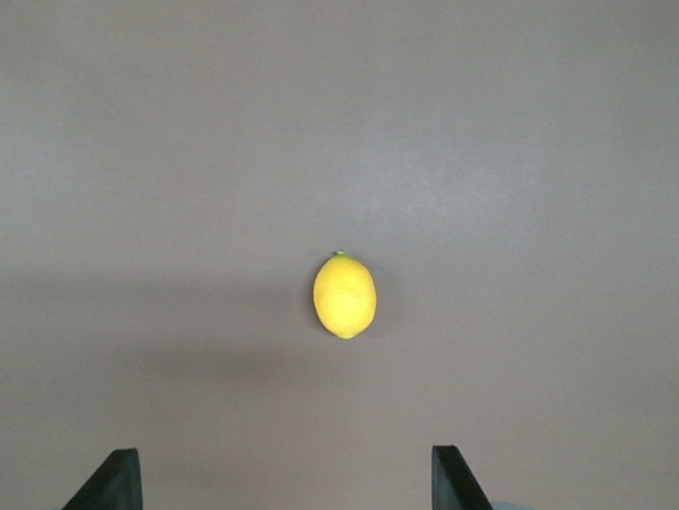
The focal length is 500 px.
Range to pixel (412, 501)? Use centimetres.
It's 56.4 centimetres away.

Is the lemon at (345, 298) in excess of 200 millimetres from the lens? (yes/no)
Yes.

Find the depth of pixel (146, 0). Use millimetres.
Maybe 538 millimetres.

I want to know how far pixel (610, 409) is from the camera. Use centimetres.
About 55.8 centimetres from the camera.

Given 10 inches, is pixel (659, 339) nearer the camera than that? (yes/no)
No.

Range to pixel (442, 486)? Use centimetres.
13.4 centimetres, roughly.

